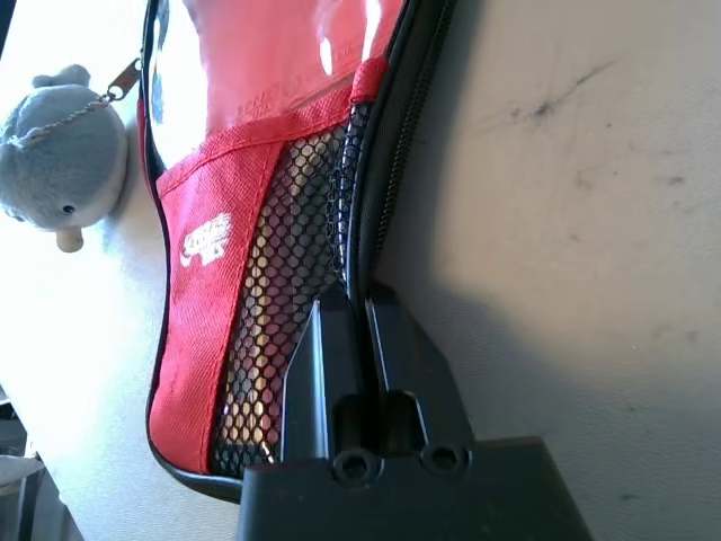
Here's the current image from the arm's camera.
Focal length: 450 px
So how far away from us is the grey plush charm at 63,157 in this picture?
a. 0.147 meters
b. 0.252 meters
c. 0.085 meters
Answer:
b
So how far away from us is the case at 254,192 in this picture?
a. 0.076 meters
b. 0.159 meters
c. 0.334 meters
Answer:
b
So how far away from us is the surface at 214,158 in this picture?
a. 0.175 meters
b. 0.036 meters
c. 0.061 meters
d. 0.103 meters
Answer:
a
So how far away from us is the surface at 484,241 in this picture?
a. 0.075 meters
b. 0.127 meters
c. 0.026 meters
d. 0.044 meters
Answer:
b
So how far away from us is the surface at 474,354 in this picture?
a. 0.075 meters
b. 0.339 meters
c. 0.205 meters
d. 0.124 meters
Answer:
d
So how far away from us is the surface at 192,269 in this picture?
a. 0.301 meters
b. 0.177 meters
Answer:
b
